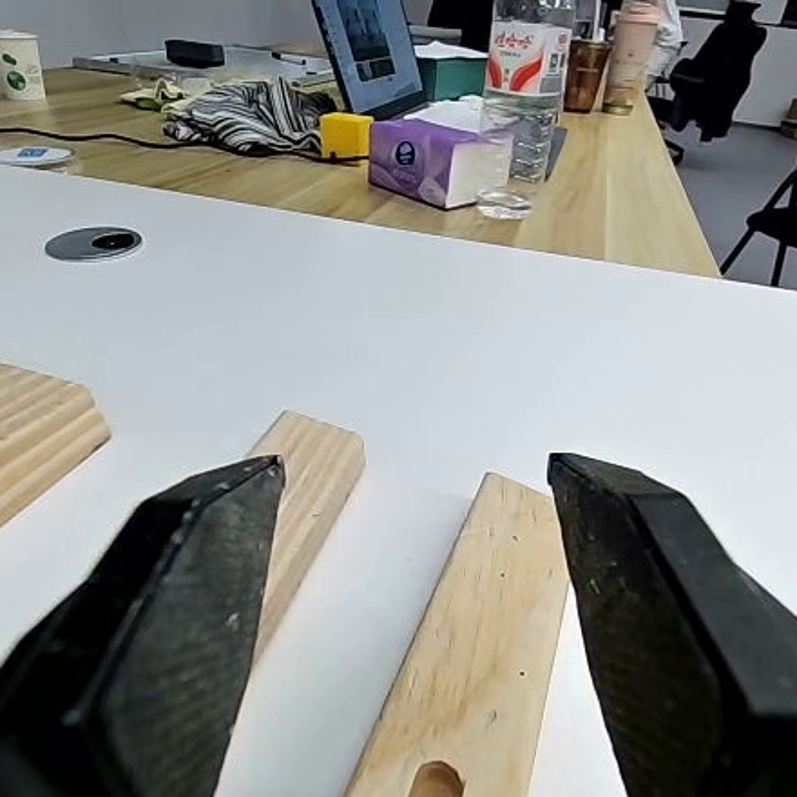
Question: From where this photo was taken, how far away is the purple box?
Answer: About 20.7in.

Question: Measure longest side of the purple box.
Answer: About 5.8in.

